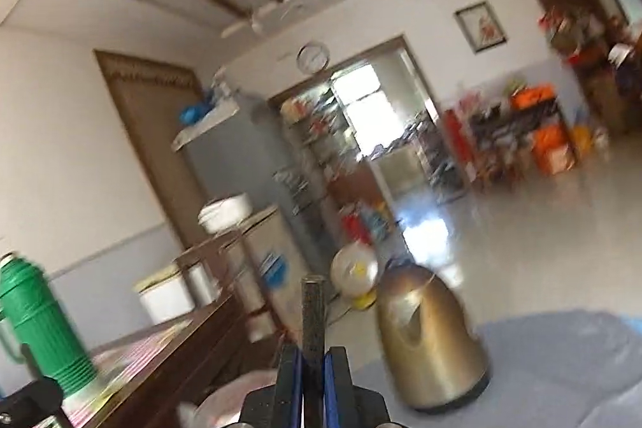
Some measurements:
Would you say the gold kettle is wider than 20 centimeters? No
Depth to the gold kettle, please. Report lengths in centimeters. Number only. 51.5
